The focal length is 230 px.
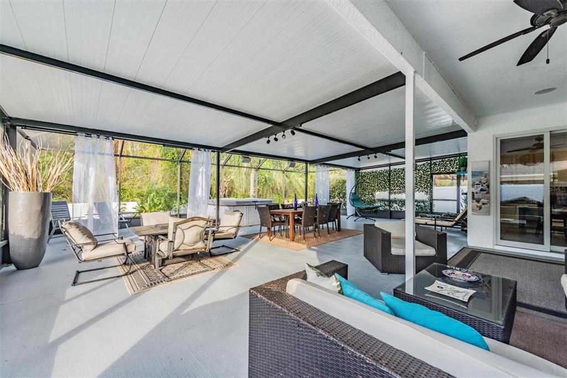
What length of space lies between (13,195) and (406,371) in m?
4.79

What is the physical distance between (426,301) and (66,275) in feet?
14.0

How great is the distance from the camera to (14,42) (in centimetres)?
220

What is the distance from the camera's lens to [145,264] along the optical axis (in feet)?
11.8

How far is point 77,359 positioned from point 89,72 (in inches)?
116

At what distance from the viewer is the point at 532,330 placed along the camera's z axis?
1913 millimetres

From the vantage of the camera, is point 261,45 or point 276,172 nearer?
point 261,45

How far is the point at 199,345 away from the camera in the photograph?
1.73 meters

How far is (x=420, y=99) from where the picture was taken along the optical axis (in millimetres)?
3689

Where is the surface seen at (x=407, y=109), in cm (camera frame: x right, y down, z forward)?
(144, -92, 263)

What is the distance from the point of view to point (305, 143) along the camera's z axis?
22.3 feet

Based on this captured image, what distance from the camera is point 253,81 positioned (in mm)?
3055

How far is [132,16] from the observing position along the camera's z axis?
1914 millimetres

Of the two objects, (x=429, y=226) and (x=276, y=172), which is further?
(x=276, y=172)

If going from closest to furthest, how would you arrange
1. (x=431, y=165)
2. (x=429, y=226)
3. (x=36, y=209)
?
(x=36, y=209)
(x=429, y=226)
(x=431, y=165)

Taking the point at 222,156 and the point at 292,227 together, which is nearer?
the point at 292,227

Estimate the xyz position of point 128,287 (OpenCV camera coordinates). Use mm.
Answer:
(-1865, 1188, 2729)

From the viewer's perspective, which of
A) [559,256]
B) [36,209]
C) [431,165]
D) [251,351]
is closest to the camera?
[251,351]

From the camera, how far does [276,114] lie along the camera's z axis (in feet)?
14.3

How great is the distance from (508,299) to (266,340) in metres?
1.79

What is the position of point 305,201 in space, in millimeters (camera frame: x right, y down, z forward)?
(906, 492, 9148)

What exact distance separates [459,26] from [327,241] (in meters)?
4.32

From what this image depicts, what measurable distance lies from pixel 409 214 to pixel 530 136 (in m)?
4.06
